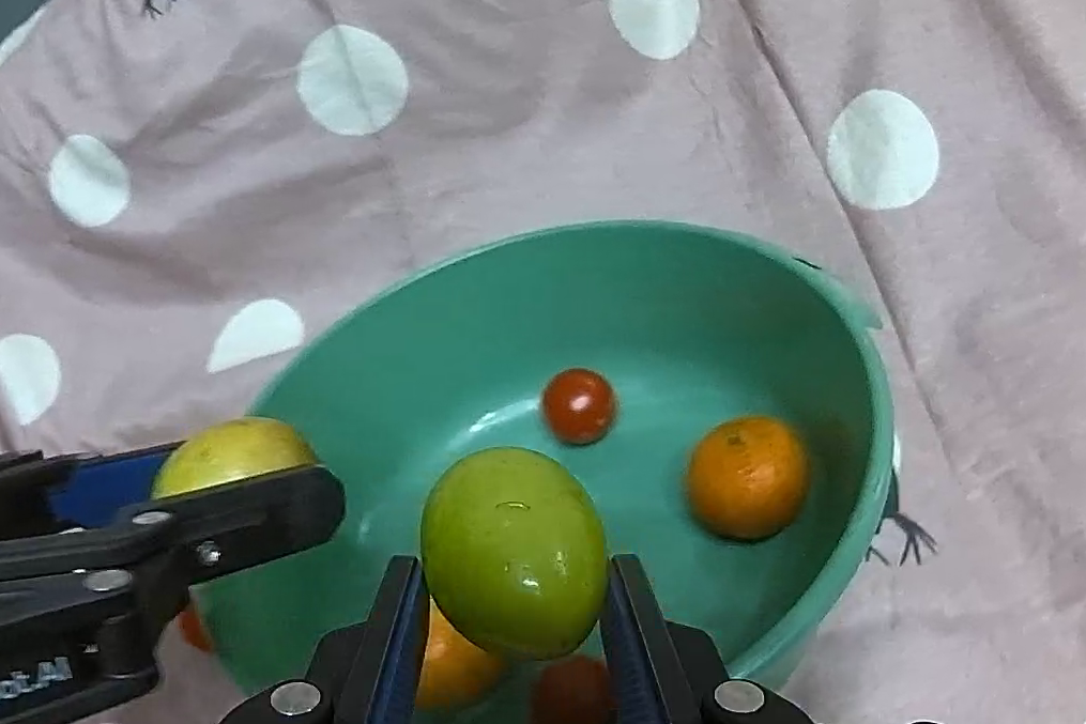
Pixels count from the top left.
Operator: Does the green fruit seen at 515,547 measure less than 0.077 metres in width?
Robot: Yes
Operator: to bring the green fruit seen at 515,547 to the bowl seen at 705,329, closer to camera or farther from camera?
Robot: farther
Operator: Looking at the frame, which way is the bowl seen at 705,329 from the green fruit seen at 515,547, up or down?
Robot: up
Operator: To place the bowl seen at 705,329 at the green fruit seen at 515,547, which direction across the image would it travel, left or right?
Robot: left
